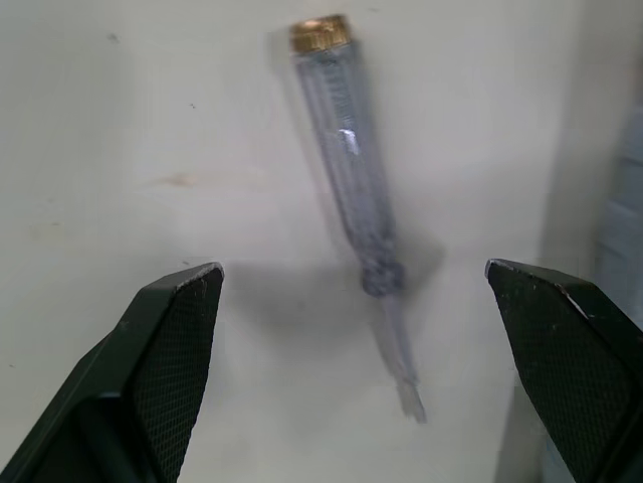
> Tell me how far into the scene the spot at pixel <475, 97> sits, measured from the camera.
0.094 meters.
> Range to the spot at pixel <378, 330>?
0.116 meters.
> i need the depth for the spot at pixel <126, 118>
0.087 meters.
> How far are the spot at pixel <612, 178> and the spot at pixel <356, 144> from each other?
0.069 meters.
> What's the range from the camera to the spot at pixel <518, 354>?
0.087 meters.
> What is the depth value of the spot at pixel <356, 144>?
0.095 meters.
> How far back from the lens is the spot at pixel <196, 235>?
0.100 meters.
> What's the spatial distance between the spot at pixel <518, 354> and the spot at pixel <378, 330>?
0.040 meters.
